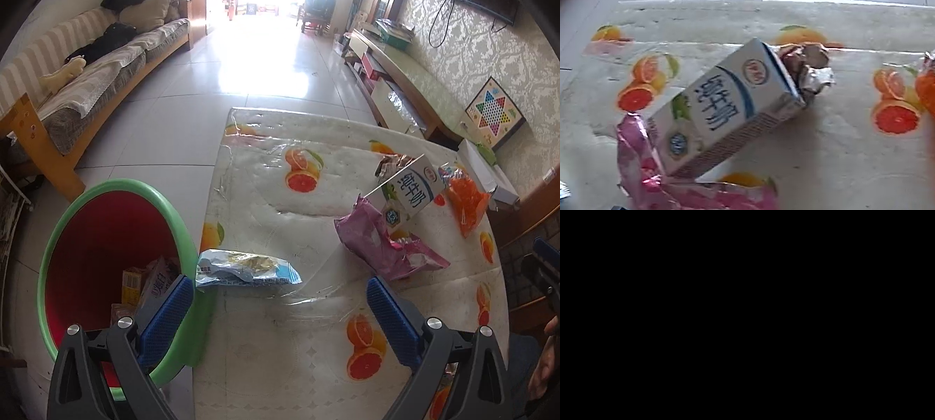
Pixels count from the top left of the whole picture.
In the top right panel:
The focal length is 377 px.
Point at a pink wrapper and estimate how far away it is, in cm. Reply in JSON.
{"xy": [701, 202], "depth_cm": 24.9}
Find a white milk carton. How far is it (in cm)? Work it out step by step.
Location: (725, 105)
Edge pixels: (698, 77), (742, 147)
Size in pixels = √((742 − 698)² + (147 − 77)²) = 83 px
True size ≈ 5.9 cm
Depth = focal length × true size ÷ size in pixels = 377 × 5.9 ÷ 83 = 26.8 cm
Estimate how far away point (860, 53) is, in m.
0.362
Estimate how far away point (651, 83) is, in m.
0.362
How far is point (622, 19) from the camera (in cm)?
43.6
